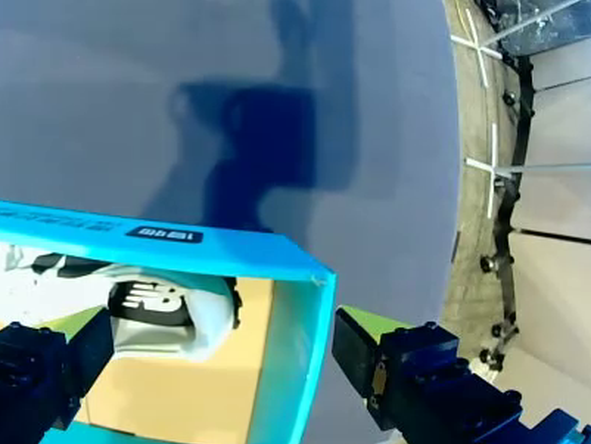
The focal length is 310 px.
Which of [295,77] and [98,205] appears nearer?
[98,205]

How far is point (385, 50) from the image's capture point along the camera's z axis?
1.090ft

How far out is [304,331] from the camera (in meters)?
0.212

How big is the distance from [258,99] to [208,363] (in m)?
0.290

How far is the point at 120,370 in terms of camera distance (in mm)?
288

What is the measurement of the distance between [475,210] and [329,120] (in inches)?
52.89

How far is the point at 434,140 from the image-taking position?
0.359 meters

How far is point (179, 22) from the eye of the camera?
270mm

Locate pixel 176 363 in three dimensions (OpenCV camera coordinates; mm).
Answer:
(-123, 161, 303)

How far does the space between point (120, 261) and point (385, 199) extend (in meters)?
0.282

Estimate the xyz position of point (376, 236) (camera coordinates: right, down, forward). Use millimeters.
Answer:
(93, 18, 348)

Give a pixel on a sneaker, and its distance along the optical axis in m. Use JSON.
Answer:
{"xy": [123, 297], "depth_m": 0.245}

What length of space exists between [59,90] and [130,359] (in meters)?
0.314

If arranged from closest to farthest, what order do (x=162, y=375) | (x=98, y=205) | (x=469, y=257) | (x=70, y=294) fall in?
(x=70, y=294) < (x=98, y=205) < (x=162, y=375) < (x=469, y=257)

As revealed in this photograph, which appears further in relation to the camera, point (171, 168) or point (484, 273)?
point (484, 273)

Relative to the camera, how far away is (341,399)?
0.363 m

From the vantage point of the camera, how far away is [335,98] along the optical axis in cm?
32.1

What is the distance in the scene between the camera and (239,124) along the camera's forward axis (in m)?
0.298
